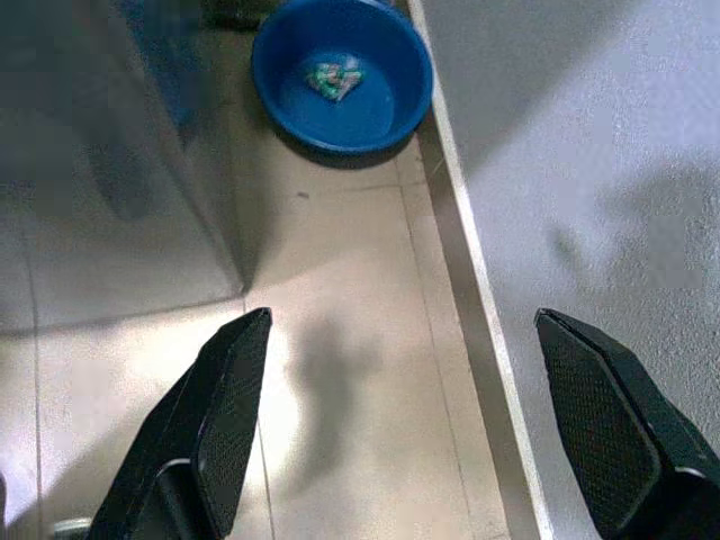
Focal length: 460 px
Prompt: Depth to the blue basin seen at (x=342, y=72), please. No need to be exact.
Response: 81 cm

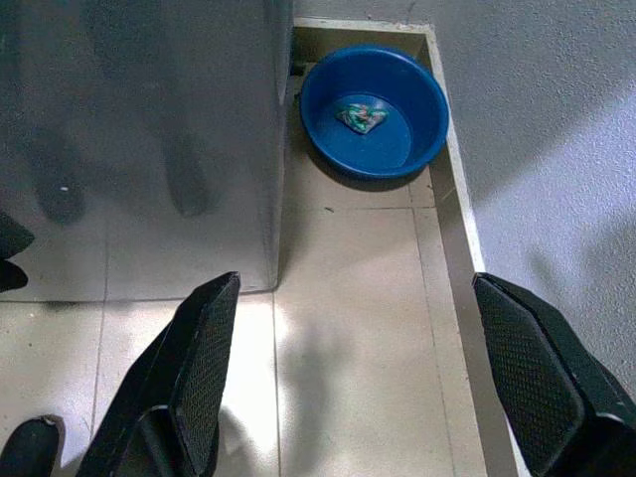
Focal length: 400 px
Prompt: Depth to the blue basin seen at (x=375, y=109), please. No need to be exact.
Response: 85 cm

